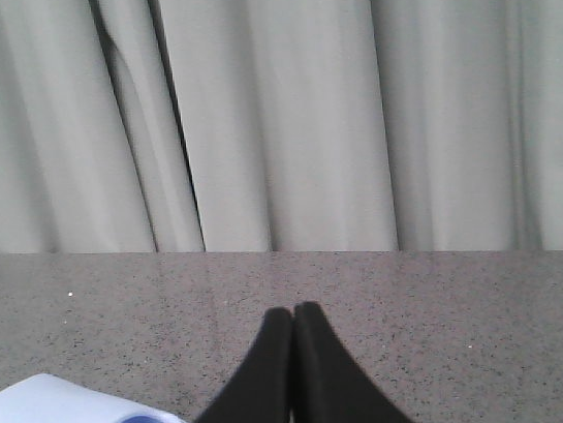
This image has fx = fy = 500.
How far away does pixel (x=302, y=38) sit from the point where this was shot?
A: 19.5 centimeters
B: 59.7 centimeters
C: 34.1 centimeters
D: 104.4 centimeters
B
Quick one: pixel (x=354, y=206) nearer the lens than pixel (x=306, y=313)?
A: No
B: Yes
A
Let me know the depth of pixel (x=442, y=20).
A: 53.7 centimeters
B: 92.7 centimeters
A
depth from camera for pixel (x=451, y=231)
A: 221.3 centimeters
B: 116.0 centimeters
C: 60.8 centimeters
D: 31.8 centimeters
C
